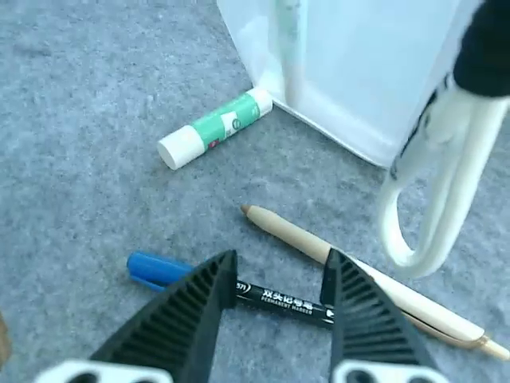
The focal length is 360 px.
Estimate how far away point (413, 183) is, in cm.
22.8
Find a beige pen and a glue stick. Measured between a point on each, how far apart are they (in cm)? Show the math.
Beige pen: pixel (433, 318), depth ~ 16.9 cm
Glue stick: pixel (188, 143), depth ~ 21.5 cm
Difference in the image plane ~ 15.3 cm
Depth difference = 21.5 - 16.9 = 4.6 cm
Distance = sqrt(difference in the image plane**2 + depth difference**2) = sqrt(15.3**2 + 4.6**2) = 16.0 cm
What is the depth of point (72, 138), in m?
0.232
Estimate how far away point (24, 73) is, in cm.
26.7
